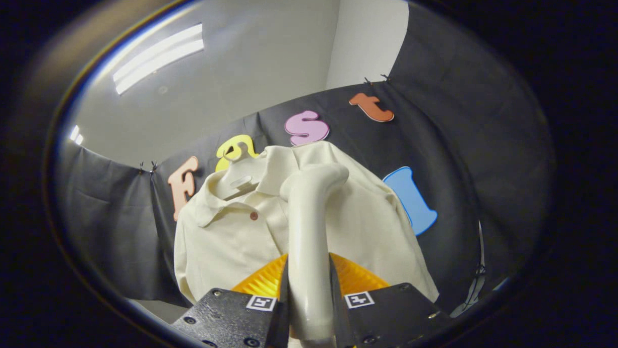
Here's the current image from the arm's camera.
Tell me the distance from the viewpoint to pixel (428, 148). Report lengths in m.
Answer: 0.594
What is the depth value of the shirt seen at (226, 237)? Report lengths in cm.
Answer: 22.2
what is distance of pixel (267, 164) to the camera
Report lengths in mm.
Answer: 274
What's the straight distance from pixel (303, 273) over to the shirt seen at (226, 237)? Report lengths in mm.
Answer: 187
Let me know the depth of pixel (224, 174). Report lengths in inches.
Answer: 12.1
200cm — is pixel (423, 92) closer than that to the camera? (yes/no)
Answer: yes
